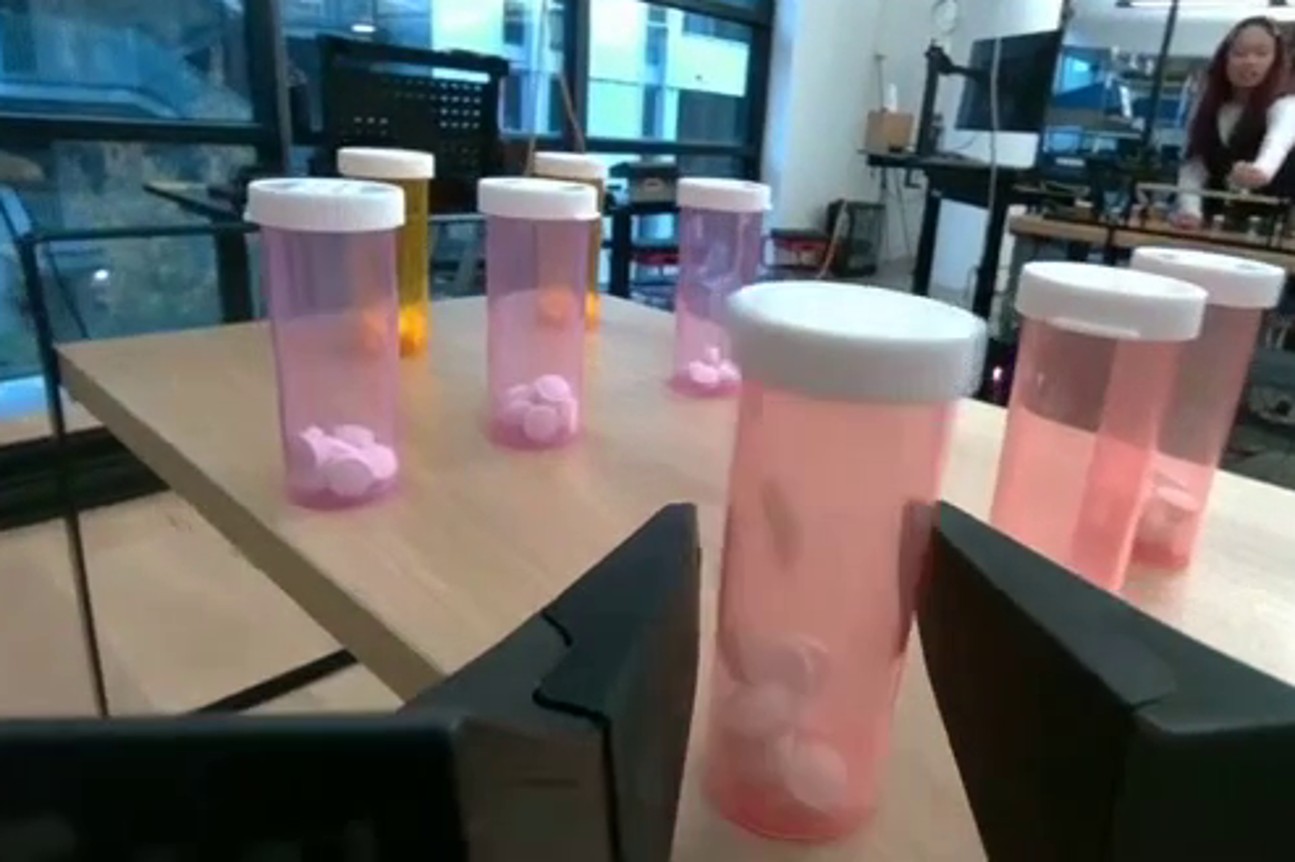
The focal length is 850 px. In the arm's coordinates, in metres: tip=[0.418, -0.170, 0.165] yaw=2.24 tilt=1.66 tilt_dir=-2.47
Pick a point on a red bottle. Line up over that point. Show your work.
Red bottle: pixel (840, 548)
Going straight down, the gripper lands at: (798, 736)
Offset right in the image ≈ 0.000 m
Offset up in the image ≈ -0.021 m, after correcting for the viewing angle (in raw pixels, the point is above the landing spot)
Image right, in the arm's axes = (cos(yaw), sin(yaw)) = (cos(2.24), sin(2.24)) = (-0.620, 0.784)
Image up, in the arm's axes = (-sin(yaw), cos(yaw)) = (-0.784, -0.620)
Move = offset right · image right + offset up · image up = 0.000 · (-0.620, 0.784) + (-0.021) · (-0.784, -0.620) = (0.016, 0.013) m
New position = tip + move = (0.418, -0.170) + (0.016, 0.013) = (0.434, -0.157) m
Distance to move = √(0.016² + 0.013²) = 0.021 m
Lined up before the move (within 0.02 m)? 0.021 ≥ 0.02, so no
